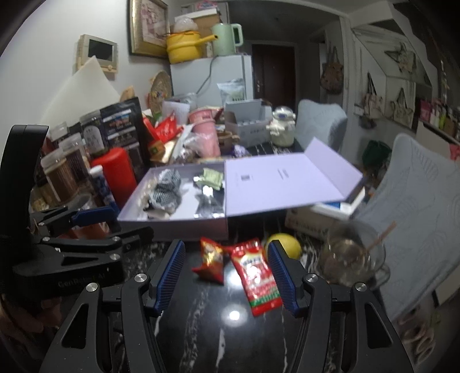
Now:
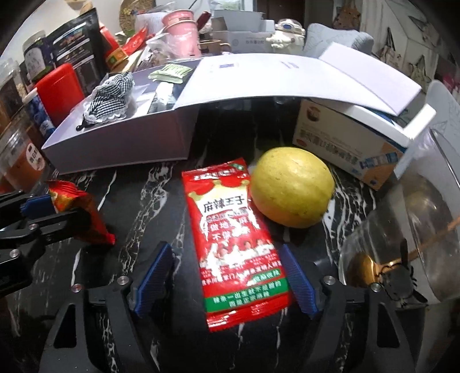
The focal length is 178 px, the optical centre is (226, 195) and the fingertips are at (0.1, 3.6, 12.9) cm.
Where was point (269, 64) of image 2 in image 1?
[270, 174]
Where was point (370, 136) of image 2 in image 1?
[325, 219]
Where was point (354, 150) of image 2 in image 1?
[317, 226]
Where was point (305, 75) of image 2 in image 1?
[294, 181]
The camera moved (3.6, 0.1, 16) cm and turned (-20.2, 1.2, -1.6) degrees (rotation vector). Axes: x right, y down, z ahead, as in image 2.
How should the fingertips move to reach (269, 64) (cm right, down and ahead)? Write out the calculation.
In image 1: (270, 174)
Lens distortion: too large to triangulate
Depth ≈ 17.8 cm
Right of the camera ≈ 5.5 cm
Down from the camera ≈ -17.0 cm
From the fingertips = (right, down, depth) - fingertips = (5.5, -17.0, 17.8) - (0.1, 3.6, 12.9) = (5.4, -20.6, 4.9) cm
Is that point where the fingertips would close? no
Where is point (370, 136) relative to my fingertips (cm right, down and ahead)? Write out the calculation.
In image 1: (325, 219)
Lens distortion: too large to triangulate
Depth ≈ 11.6 cm
Right of the camera ≈ 13.2 cm
Down from the camera ≈ -5.5 cm
From the fingertips = (right, down, depth) - fingertips = (13.2, -5.5, 11.6) - (0.1, 3.6, 12.9) = (13.1, -9.1, -1.3) cm
Is that point where the fingertips would close? no
